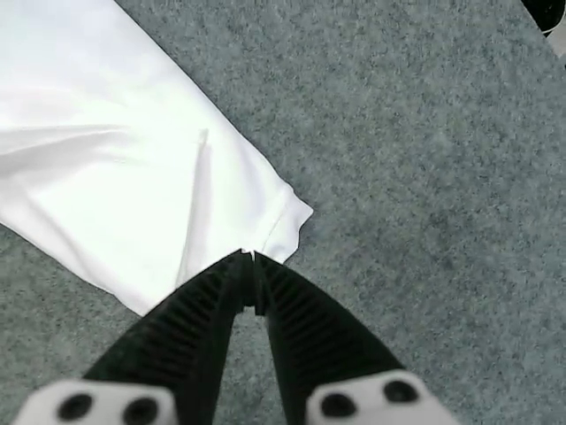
How much distance separates the camera from the spot at (500, 134)?
Options: 277 mm | 501 mm
277 mm
How much distance separates the camera from the spot at (196, 96)?
Options: 236 mm | 167 mm
236 mm
How much distance separates the camera from the spot at (363, 197)?
Options: 262 mm | 155 mm | 91 mm | 443 mm
262 mm
How much distance separates the camera from the spot at (433, 83)?
Options: 185 mm | 265 mm | 379 mm
265 mm
How much distance separates the camera from the spot at (391, 296)?
Options: 273 mm | 383 mm | 139 mm | 194 mm
273 mm
